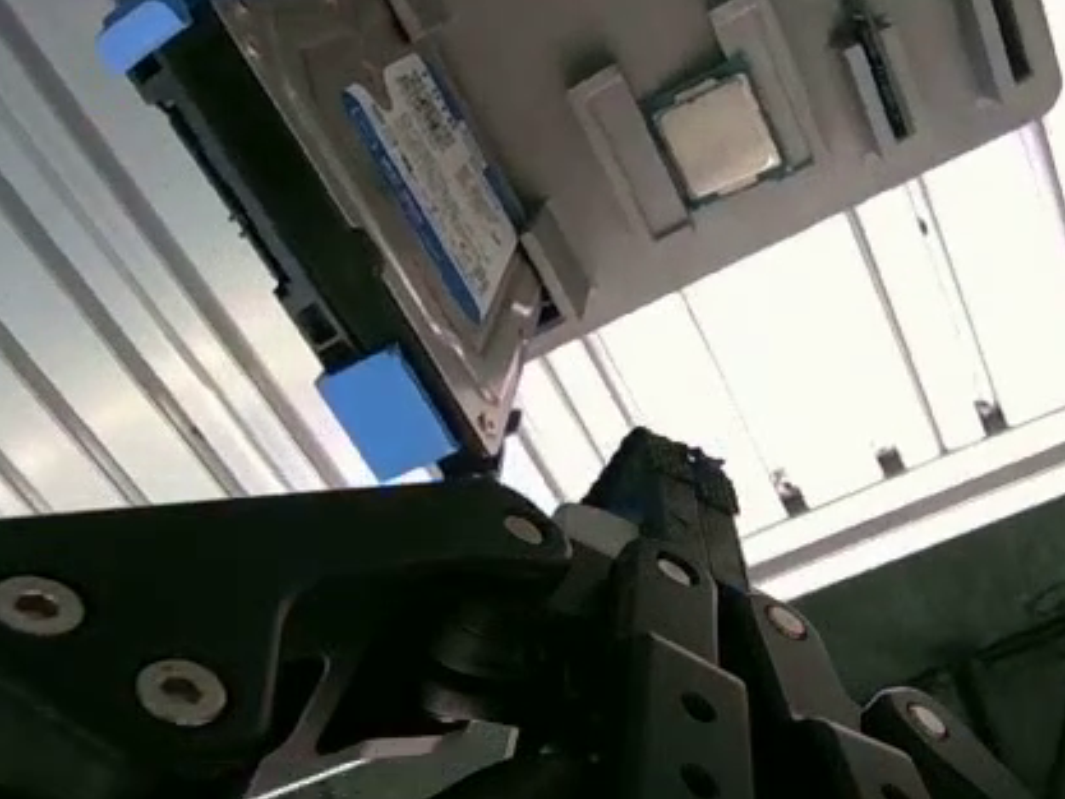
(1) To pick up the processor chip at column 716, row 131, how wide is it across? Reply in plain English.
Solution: Probably around 30mm.
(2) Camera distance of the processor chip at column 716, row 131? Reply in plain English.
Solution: Somewhere near 313mm.
